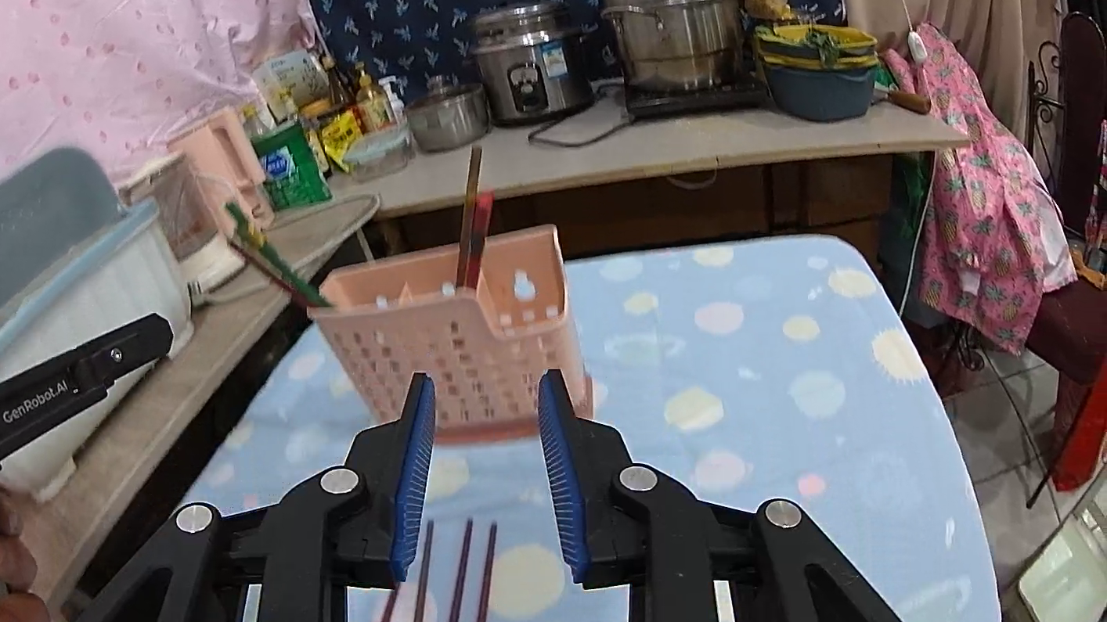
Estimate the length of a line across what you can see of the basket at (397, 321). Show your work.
True size ≈ 15.6 cm
Opposite edges: (429, 250), (469, 440)
Size in pixels = √((469 - 429)² + (440 - 250)²) = 194 px
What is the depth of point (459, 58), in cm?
126.6
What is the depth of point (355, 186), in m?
1.015
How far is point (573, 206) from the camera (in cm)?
84.3
